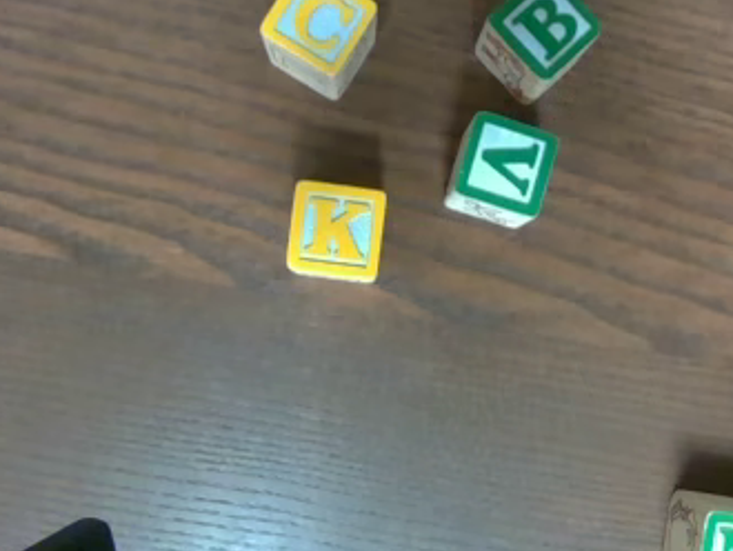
Viewing this image upside down (turned, not mirrored), which side of the yellow-topped cube at (336, 216) is the block at (538, 36) on, left or right?
Left

Compared with the yellow-topped cube at (336, 216), does the block at (538, 36) have more room between it and the photo's bottom edge?
Yes

From the camera's spot, on which side of the block at (538, 36) should I tell someone to look for the yellow-topped cube at (336, 216), left or right?
Left

